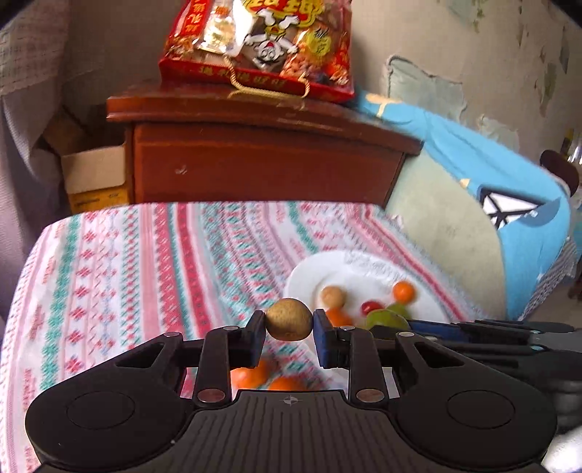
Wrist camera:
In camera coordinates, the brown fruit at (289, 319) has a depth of 14.5 cm.
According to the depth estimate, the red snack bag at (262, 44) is 39.6 cm from the camera.
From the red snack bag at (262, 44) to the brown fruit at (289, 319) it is 49.4 cm.
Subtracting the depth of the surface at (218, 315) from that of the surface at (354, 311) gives 4.4 cm.
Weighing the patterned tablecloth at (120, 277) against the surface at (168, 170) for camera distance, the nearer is the patterned tablecloth at (120, 277).
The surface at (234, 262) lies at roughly 30.7 cm from the camera.
